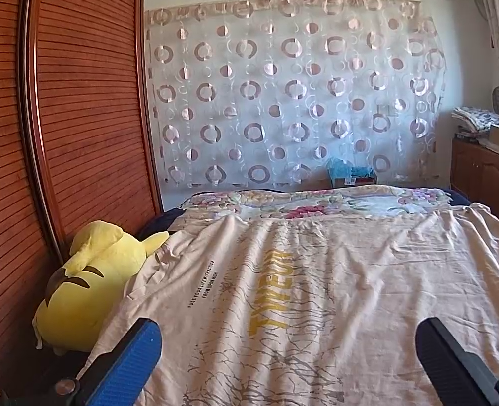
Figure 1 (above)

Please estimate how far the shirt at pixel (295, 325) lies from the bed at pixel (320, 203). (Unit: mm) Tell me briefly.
Looks like 1157mm.
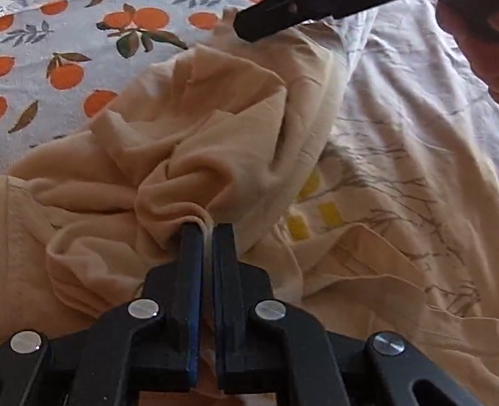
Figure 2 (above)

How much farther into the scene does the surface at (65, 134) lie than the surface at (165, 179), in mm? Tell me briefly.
34mm.
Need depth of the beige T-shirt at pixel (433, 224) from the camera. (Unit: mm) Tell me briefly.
Around 176mm.
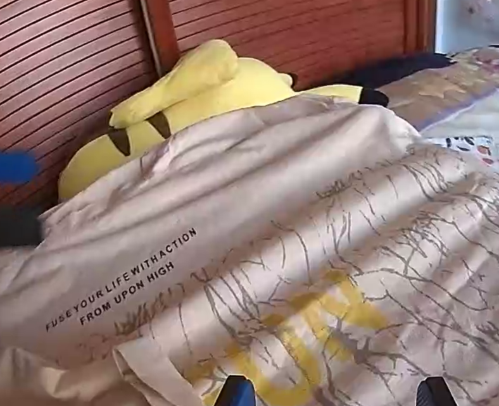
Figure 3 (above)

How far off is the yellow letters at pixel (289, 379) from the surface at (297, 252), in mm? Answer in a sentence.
I'd say 67mm.
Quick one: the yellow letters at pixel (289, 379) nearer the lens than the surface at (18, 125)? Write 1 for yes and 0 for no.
1
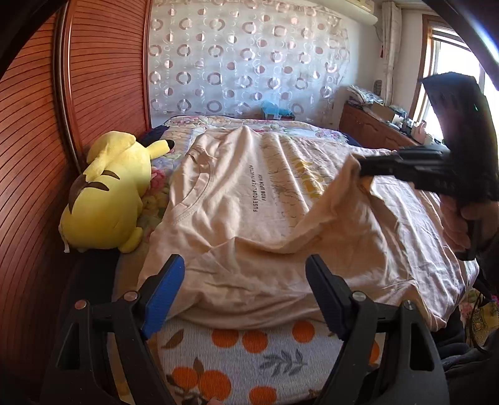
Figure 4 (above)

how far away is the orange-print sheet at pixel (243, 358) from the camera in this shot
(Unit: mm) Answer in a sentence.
That's 111mm.
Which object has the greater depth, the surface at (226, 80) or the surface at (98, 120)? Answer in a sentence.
I'd go with the surface at (226, 80).
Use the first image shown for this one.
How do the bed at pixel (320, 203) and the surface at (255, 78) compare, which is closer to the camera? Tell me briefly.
Looks like the bed at pixel (320, 203).
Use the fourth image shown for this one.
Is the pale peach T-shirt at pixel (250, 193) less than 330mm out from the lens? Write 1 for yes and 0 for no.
1
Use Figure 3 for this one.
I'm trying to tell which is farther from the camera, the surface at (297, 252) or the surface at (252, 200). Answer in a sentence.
The farther one is the surface at (252, 200).
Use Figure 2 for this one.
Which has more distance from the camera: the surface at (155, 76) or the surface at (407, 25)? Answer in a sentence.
The surface at (407, 25) is farther.
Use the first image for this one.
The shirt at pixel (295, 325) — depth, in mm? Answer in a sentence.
The depth is 300mm.
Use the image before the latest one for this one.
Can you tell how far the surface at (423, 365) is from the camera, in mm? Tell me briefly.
160mm or so.
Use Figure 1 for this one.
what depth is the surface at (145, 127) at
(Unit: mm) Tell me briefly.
Looks like 1302mm.
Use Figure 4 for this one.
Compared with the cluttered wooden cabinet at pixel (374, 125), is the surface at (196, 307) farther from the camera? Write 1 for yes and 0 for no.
0
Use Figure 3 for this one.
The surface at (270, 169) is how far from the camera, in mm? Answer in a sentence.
Its depth is about 274mm.
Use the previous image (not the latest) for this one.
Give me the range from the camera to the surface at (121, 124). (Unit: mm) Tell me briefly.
Roughly 560mm from the viewpoint.
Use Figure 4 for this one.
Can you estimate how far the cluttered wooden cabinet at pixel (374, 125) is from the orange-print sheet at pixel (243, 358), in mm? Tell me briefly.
2085mm or so.
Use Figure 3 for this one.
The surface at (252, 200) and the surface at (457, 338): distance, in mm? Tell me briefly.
Around 141mm.
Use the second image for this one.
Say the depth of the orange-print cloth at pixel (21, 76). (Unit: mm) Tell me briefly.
Somewhere near 184mm.
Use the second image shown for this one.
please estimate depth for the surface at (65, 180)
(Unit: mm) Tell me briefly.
Maybe 147mm.
